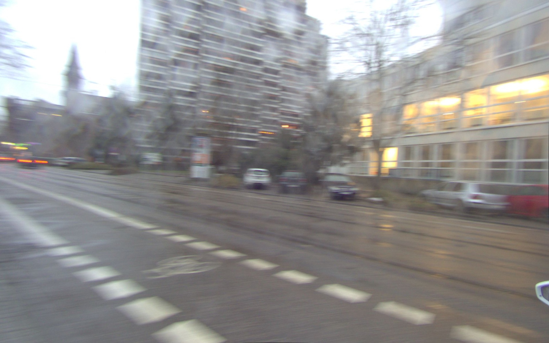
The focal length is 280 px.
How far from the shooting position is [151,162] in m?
45.8

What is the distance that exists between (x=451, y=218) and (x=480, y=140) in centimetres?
1371

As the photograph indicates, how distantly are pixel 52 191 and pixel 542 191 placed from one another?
19444 mm

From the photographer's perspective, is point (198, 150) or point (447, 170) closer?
point (447, 170)

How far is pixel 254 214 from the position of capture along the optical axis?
8.15m

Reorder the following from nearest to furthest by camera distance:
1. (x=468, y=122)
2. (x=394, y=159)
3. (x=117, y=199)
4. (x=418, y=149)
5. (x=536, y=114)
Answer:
1. (x=117, y=199)
2. (x=536, y=114)
3. (x=468, y=122)
4. (x=418, y=149)
5. (x=394, y=159)

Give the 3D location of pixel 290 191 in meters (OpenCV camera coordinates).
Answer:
(0.88, 1.09, 17.36)

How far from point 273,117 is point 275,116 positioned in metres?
1.22

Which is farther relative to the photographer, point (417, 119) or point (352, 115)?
point (417, 119)

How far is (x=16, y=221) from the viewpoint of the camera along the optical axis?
636 centimetres

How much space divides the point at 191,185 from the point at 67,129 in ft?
146

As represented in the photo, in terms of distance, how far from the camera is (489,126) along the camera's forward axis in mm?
19405

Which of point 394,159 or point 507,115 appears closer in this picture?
point 507,115

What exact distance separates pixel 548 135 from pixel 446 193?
934 cm

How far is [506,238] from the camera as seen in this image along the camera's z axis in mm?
6670

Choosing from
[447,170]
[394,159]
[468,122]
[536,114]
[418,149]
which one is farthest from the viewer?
[394,159]

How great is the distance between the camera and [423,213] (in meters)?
11.2

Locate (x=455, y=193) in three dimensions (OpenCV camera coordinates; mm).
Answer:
(7959, 841, 12489)

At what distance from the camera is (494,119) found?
1967 cm

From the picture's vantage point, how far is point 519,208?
11986 mm

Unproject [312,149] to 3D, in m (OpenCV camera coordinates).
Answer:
(2.91, -1.89, 22.59)

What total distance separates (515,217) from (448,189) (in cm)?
256

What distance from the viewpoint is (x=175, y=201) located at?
394 inches
